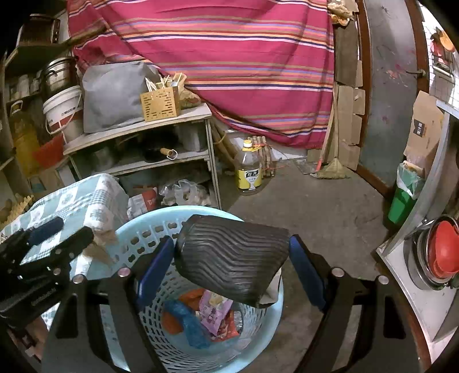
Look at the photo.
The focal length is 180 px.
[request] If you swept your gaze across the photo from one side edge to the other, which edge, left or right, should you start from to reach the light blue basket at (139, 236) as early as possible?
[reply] Left
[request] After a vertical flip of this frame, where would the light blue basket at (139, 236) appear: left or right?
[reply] Left
